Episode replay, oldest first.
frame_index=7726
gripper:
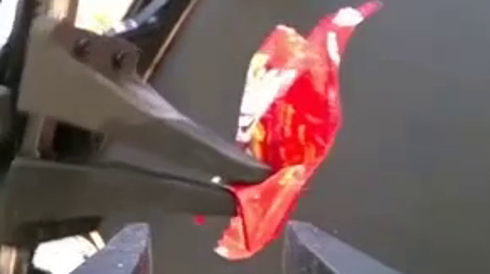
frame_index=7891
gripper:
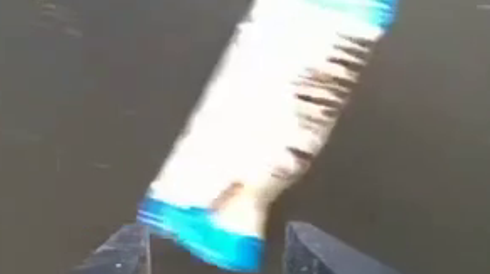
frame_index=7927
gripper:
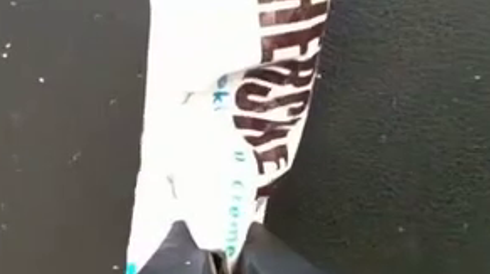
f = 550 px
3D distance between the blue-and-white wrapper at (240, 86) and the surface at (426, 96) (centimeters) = 3.5
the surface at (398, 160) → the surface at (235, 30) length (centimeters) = 4.1
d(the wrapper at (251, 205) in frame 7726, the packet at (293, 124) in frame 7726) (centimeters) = 2.6
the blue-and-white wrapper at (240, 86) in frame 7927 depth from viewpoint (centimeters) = 9.4
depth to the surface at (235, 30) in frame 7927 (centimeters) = 9.1
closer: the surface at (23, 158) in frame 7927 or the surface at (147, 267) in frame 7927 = surface at (147, 267) in frame 7927
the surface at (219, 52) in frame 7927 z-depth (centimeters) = 9.2
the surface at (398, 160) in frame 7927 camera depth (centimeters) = 10.7
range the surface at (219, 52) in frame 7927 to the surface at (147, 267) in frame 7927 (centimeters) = 3.7
